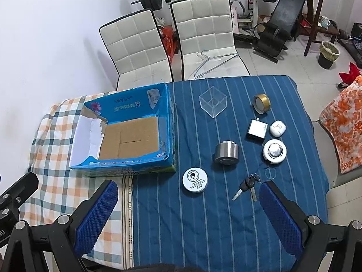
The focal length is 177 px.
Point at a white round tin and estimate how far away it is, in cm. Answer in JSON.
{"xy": [195, 180], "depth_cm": 45.2}
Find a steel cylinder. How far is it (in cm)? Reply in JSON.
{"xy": [227, 152], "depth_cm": 44.6}
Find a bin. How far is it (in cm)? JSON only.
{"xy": [328, 54], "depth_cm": 128.1}
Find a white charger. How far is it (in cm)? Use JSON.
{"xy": [257, 129], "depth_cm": 49.5}
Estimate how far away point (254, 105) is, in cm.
55.6
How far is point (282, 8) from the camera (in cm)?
128.9
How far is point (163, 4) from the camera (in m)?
1.630
